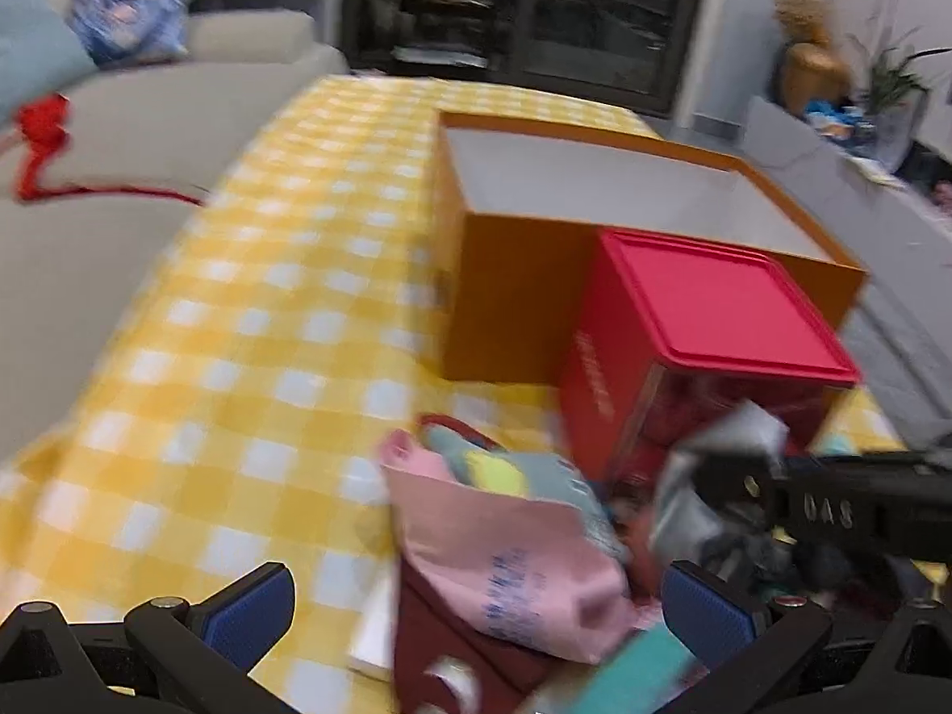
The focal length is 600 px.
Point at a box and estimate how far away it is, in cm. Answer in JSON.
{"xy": [686, 328], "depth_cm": 25.3}
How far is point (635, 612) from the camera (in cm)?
23.3
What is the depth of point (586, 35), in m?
2.39
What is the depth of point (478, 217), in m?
0.30
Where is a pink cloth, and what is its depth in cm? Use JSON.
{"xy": [516, 569], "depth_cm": 24.3}
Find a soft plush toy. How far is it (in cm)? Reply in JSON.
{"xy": [553, 478], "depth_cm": 26.1}
